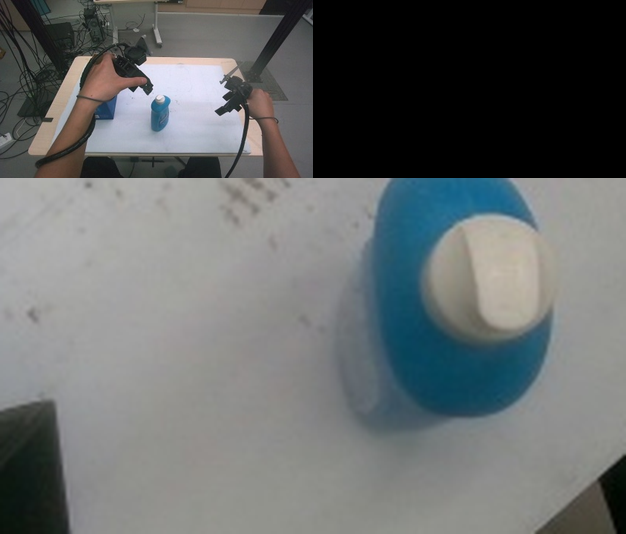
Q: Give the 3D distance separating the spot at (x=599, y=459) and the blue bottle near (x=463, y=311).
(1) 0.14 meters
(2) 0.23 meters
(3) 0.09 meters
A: (2) 0.23 meters
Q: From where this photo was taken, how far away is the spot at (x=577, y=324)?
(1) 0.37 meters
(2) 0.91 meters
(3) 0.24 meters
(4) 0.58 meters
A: (1) 0.37 meters
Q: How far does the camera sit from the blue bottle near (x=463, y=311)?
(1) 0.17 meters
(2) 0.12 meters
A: (1) 0.17 meters
